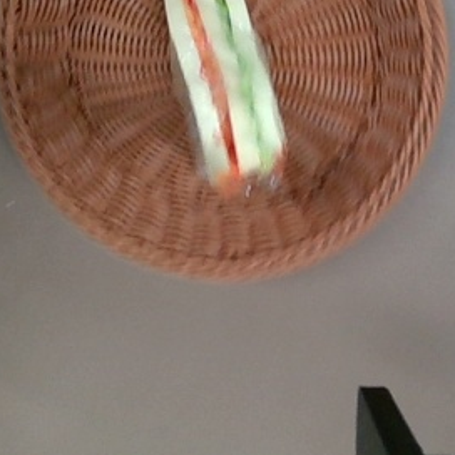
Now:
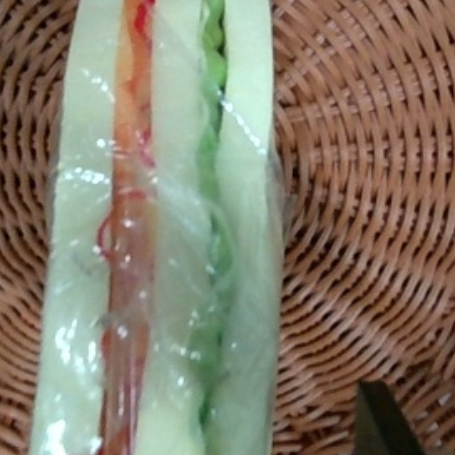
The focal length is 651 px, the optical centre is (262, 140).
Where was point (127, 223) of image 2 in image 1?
[209, 65]
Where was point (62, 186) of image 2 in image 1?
[183, 57]
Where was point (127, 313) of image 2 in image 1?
[217, 90]
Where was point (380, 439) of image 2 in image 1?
on the gripper
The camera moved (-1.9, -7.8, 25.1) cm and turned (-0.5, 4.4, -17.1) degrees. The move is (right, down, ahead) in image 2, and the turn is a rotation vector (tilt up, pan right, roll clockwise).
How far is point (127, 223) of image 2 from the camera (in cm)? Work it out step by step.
Same point in image 1: (209, 65)
Lens distortion: small
With the camera's turn undone = (209, 65) rotated by (0.5, -4.4, 17.1) degrees = (184, 39)
Shift in y = 39 - 223 = -184 px
Pixels from centre = 39 - 140 = -101 px
Depth = (focal length · move down - pixels from centre · move ahead) / shift = (651 · (-7.8) - (-101) · 25.1) / (-184) = (-5077.8 - (-2535.1)) / (-184) = -2542.7 / (-184) = 13.8 cm
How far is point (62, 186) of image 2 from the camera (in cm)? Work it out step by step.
Same point in image 1: (183, 57)
Lens distortion: small
With the camera's turn undone = (183, 57) rotated by (0.5, -4.4, 17.1) degrees = (162, 23)
Shift in y = 23 - 186 = -163 px
Pixels from centre = 23 - 140 = -117 px
Depth = (focal length · move down - pixels from centre · move ahead) / shift = (651 · (-7.8) - (-117) · 25.1) / (-163) = (-5077.8 - (-2936.7)) / (-163) = -2141.1 / (-163) = 13.1 cm
